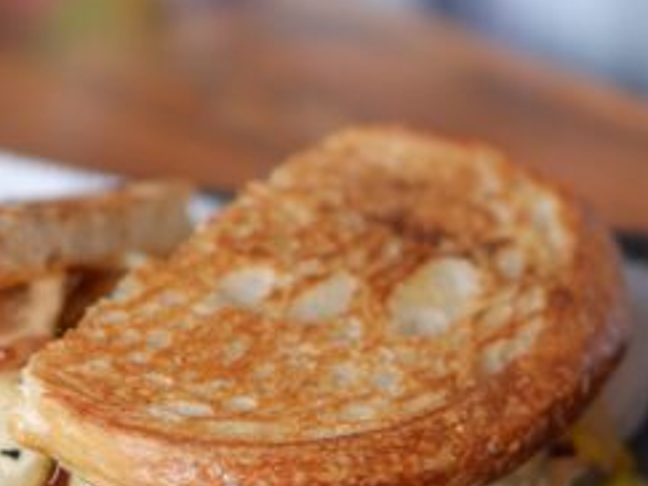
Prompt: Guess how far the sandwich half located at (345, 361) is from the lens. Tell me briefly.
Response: Estimated at 0.575 m.

